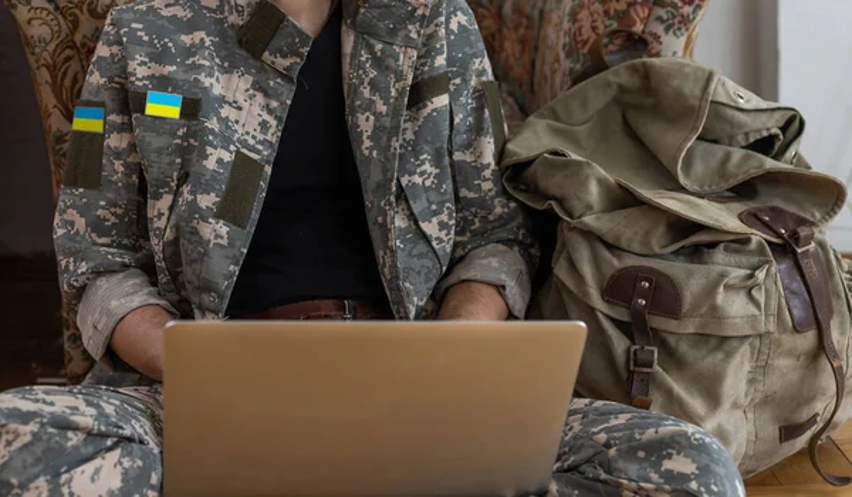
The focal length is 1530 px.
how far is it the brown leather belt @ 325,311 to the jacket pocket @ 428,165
around 0.22m
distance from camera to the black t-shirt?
around 1.90m
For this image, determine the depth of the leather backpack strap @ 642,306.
around 1.82m
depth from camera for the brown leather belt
around 1.87m
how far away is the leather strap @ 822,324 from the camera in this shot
around 1.84m
